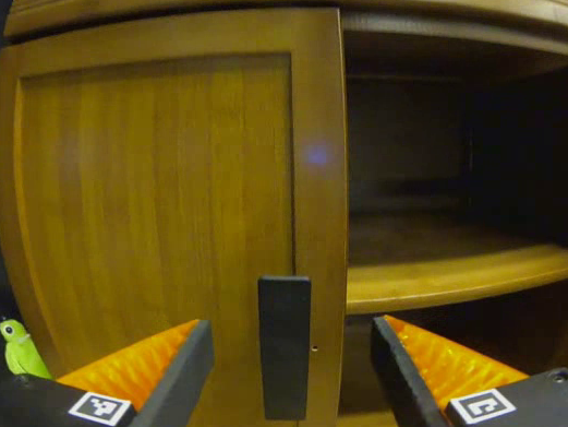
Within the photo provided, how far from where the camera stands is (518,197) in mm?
394

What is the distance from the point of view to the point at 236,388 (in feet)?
0.845

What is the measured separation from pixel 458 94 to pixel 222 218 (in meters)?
0.513

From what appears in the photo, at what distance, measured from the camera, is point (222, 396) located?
261 millimetres

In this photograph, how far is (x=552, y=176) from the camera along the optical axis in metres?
0.312

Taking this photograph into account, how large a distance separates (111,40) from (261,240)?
0.187m

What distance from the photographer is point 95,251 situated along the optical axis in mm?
229

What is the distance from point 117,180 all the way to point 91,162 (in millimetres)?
25

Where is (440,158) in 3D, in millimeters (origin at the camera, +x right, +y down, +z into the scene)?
(271, -99, 551)

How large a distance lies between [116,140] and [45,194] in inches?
3.14

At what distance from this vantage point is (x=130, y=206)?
22.1 centimetres

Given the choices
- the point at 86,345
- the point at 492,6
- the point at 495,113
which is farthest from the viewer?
the point at 495,113

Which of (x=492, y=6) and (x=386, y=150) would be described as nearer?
(x=492, y=6)

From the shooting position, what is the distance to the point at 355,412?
42.0cm

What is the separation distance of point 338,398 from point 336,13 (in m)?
0.335

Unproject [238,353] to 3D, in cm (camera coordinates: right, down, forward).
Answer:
(-3.5, 12.3, 24.7)

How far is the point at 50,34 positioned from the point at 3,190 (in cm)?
14.6

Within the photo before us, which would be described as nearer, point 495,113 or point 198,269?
point 198,269

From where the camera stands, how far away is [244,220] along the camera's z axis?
223mm

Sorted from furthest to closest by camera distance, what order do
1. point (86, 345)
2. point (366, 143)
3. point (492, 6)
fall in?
point (366, 143)
point (86, 345)
point (492, 6)

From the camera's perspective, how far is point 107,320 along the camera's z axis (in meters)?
0.243

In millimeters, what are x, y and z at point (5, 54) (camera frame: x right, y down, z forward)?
(-232, -134, 188)
